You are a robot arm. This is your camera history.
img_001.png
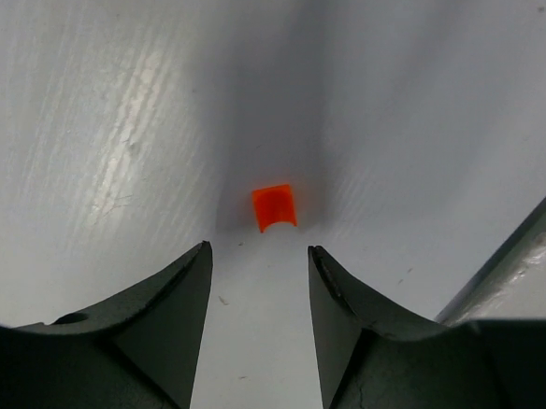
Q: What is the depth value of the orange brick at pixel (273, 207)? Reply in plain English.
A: From the viewpoint of this photo, the orange brick at pixel (273, 207) is 6.1 inches away.
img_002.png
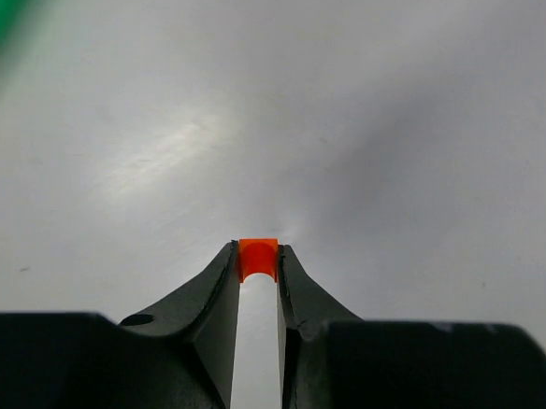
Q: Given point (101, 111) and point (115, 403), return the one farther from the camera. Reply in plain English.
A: Between point (101, 111) and point (115, 403), the greater distance from the camera belongs to point (101, 111).
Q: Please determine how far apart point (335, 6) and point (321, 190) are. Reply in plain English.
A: As the crow flies, point (335, 6) to point (321, 190) is 5.2 inches.
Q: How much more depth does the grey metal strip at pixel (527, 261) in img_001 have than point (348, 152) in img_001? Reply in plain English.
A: With point (348, 152) in img_001 set to zero depth, the grey metal strip at pixel (527, 261) in img_001 sits at 1.1 inches.
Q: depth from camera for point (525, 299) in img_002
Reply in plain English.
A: The scene depth at point (525, 299) in img_002 is 11.9 inches.
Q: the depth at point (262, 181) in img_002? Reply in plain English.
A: Point (262, 181) in img_002 has a depth from the camera of 11.0 inches.
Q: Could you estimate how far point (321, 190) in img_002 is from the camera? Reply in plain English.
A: Point (321, 190) in img_002 has a depth from the camera of 11.1 inches.
